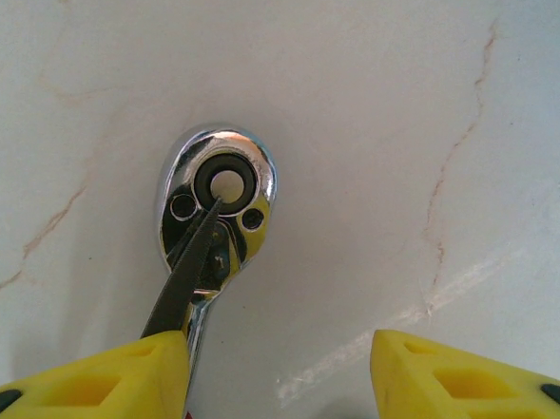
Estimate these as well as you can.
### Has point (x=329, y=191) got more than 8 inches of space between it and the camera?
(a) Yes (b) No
b

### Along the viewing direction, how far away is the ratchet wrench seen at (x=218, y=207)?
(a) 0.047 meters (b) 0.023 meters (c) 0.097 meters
c

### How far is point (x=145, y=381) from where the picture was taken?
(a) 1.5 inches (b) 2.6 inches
b

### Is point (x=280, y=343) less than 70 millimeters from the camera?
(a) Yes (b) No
b

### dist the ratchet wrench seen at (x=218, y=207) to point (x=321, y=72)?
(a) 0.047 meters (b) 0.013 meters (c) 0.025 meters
a

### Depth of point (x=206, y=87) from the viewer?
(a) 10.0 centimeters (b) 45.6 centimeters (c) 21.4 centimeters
a

